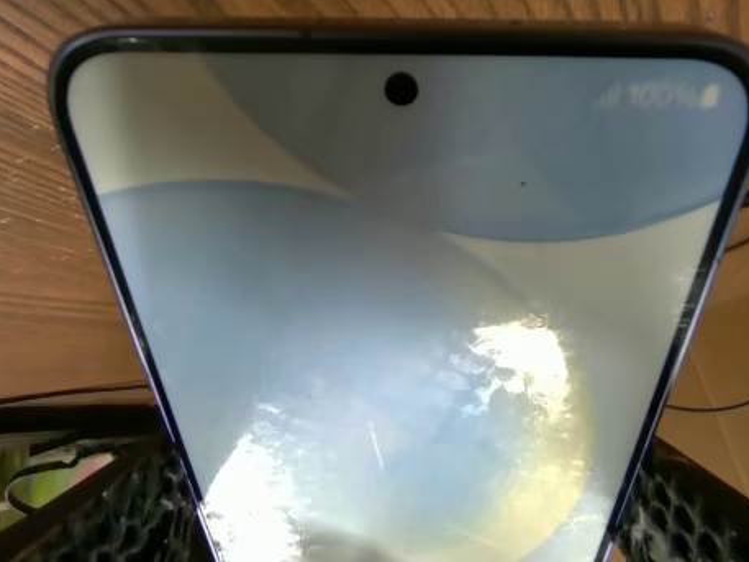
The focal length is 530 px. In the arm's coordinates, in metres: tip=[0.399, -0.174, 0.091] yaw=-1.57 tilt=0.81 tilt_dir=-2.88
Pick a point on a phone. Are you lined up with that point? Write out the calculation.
Phone: at (410, 208)
Going straight down, the gripper lands at: (411, 456)
Offset right in the image ≈ 0.007 m
Offset up in the image ≈ 0.044 m
Image right, in the arm's axes = (cos(yaw), sin(yaw)) = (cos(-1.57), sin(-1.57)) = (0.001, -1.000)
Image up, in the arm's axes = (-sin(yaw), cos(yaw)) = (1.000, 0.001)
Move = offset right · image right + offset up · image up = 0.007 · (0.001, -1.000) + 0.044 · (1.000, 0.001) = (0.044, -0.007) m
Target = tip + move = (0.399, -0.174) + (0.044, -0.007) = (0.443, -0.181) m
Distance to move = √(0.044² + (-0.007)²) = 0.045 m
Lined up (within 0.02 m)? 0.045 ≥ 0.02, so no
